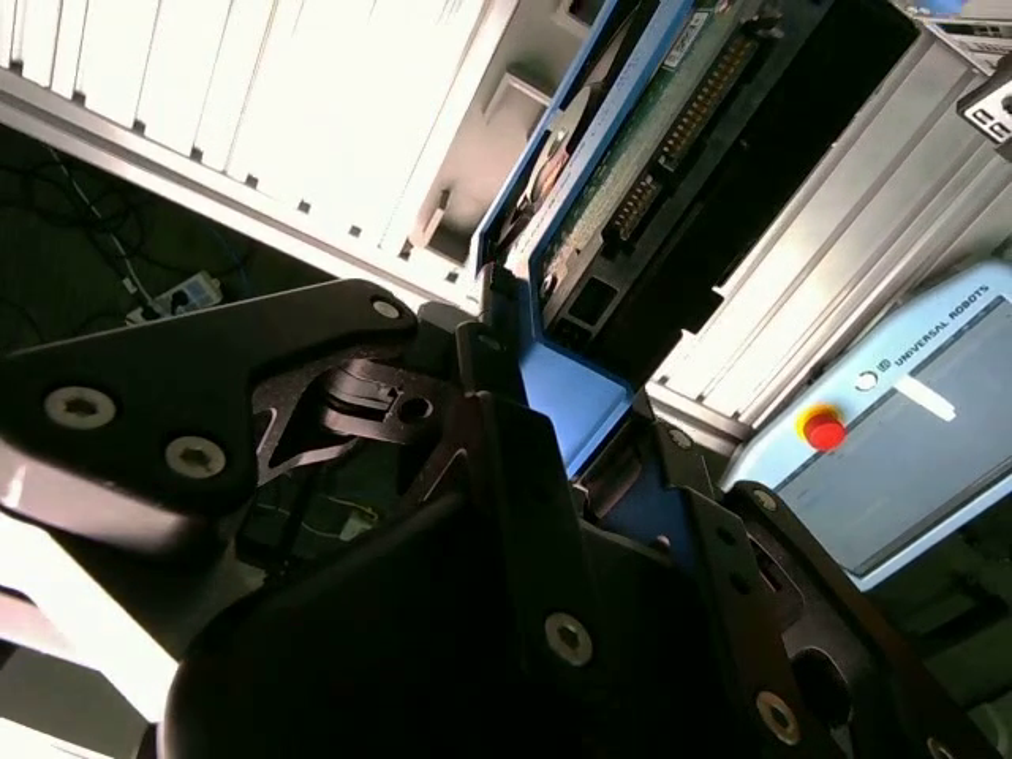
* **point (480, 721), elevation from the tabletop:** 42.1 cm
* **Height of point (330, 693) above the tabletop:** 42.2 cm
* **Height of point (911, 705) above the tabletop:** 40.6 cm
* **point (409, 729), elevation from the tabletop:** 42.3 cm
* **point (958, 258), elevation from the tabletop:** 0.0 cm
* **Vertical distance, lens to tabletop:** 45.6 cm
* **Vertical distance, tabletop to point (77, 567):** 41.2 cm
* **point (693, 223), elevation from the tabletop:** 34.4 cm
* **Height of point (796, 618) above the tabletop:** 38.8 cm
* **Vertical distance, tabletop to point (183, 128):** 0.0 cm
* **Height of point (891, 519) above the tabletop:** 3.4 cm
